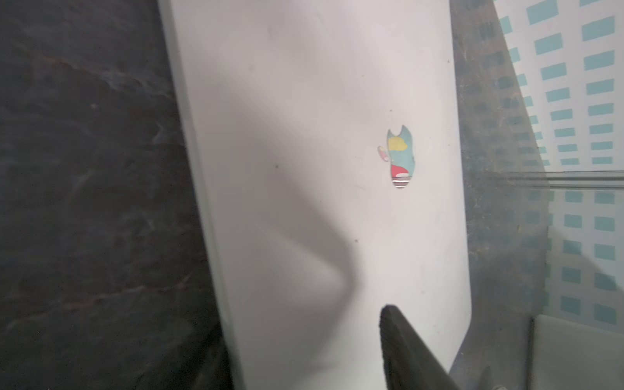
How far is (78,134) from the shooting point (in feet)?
0.219

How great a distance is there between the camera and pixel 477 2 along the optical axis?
27.9 centimetres

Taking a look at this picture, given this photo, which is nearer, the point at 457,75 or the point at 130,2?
the point at 130,2

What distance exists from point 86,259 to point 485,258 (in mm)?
352

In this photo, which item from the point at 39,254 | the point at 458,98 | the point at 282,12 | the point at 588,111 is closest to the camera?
the point at 39,254

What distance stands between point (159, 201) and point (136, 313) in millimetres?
31

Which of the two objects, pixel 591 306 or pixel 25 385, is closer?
pixel 25 385

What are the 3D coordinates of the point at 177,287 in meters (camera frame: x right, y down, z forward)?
(-0.043, 0.027, 0.085)

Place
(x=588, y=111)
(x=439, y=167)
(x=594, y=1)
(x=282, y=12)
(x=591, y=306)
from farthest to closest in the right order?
(x=591, y=306)
(x=588, y=111)
(x=594, y=1)
(x=439, y=167)
(x=282, y=12)

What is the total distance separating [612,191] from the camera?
61.2 cm

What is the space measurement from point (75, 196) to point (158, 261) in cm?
2.7

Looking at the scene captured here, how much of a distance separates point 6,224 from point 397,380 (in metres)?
0.108

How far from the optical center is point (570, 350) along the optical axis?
17.80 inches

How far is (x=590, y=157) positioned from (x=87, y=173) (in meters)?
0.860

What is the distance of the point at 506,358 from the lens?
0.372 m

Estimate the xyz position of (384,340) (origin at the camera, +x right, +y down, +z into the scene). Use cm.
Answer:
(2.4, 4.5, 9.1)

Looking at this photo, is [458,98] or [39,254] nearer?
[39,254]

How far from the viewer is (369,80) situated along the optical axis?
125 millimetres

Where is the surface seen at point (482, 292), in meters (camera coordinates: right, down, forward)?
(0.186, 0.099, 0.296)

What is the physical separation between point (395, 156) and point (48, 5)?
0.142 metres

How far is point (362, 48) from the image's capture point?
0.120 meters

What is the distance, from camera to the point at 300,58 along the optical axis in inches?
3.67

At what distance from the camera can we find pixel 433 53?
0.189 metres
